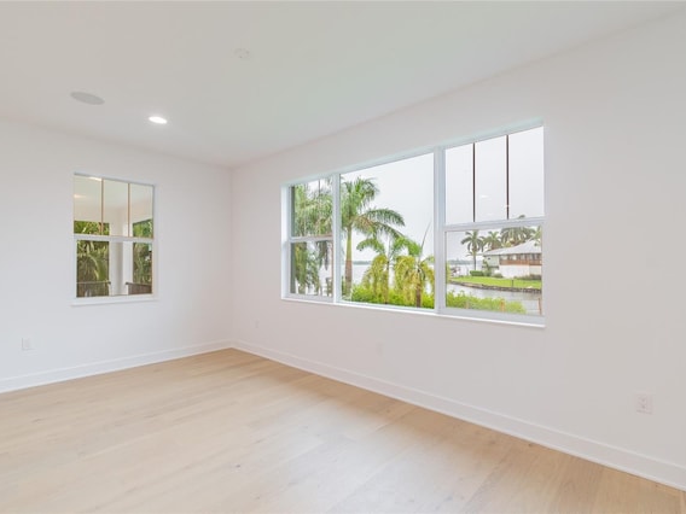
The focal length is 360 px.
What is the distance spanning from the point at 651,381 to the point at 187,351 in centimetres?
487

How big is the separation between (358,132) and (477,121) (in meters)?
1.30

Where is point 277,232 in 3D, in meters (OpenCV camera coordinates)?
(-0.85, -0.32, 4.64)

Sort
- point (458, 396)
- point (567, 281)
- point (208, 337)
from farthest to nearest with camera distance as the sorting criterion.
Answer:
point (208, 337) → point (458, 396) → point (567, 281)

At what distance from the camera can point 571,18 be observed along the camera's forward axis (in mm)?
2010

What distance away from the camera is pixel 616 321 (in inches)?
83.4

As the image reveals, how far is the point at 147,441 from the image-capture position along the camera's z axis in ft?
8.38

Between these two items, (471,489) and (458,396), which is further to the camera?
(458,396)

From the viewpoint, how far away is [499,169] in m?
2.81

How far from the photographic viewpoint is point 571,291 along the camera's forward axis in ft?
7.53

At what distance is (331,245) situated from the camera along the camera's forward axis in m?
4.16

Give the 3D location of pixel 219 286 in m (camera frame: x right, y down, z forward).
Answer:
(-1.80, 0.43, 5.28)

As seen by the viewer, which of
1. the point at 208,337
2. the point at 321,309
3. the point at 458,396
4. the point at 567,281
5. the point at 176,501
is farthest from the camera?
the point at 208,337

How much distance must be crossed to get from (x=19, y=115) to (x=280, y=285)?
3.04 meters

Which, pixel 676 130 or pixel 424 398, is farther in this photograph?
pixel 424 398

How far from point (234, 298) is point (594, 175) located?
15.3ft

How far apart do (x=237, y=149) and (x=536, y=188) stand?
3.43 meters

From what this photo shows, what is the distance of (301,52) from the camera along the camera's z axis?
7.81ft

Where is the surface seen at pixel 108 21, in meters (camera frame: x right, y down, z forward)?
(-1.36, -1.37, 2.11)

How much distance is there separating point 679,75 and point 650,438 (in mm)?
2091

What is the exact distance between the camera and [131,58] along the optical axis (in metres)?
2.49

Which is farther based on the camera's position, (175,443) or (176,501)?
(175,443)

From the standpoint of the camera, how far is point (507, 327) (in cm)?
259
